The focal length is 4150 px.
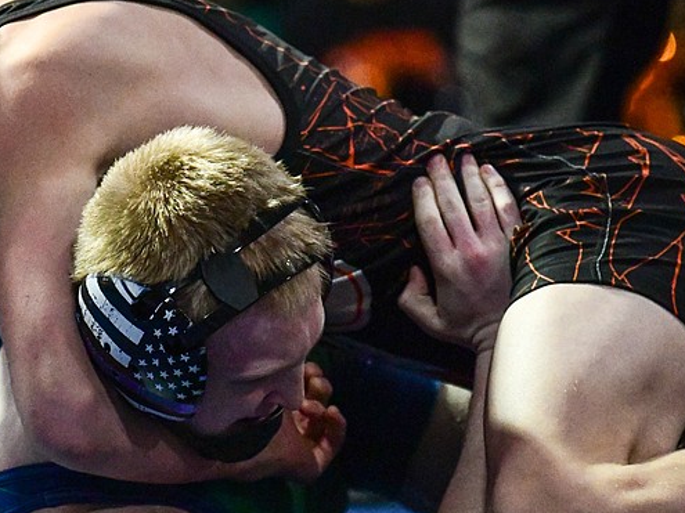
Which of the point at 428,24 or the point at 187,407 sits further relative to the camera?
the point at 428,24

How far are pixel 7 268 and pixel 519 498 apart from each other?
0.65 meters

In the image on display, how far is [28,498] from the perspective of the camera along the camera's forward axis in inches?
196

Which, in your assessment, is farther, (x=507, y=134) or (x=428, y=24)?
(x=428, y=24)

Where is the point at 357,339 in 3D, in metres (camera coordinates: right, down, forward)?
(0.02, 0.11, 5.61)

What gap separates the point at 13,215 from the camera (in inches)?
191

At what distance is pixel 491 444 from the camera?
16.2ft

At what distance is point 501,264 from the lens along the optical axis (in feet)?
17.3

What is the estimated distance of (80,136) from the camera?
4.94m

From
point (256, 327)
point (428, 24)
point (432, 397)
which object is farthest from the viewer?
point (428, 24)

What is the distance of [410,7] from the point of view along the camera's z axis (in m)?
13.8

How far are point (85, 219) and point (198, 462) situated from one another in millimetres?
399

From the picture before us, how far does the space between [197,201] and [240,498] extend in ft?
1.99

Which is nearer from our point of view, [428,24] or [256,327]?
[256,327]

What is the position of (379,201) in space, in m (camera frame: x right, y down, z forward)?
(0.05, -0.07, 5.37)

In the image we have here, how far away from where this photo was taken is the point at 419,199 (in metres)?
5.34

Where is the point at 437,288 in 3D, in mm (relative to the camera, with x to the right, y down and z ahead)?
(122, 41, 5324)

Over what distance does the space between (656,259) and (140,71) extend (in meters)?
0.68

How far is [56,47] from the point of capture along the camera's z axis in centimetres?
498

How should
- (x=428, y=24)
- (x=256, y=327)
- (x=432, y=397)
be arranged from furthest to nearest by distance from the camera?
1. (x=428, y=24)
2. (x=432, y=397)
3. (x=256, y=327)

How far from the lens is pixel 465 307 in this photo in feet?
17.3

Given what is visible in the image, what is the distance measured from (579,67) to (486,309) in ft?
6.13

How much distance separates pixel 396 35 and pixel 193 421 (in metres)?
8.79
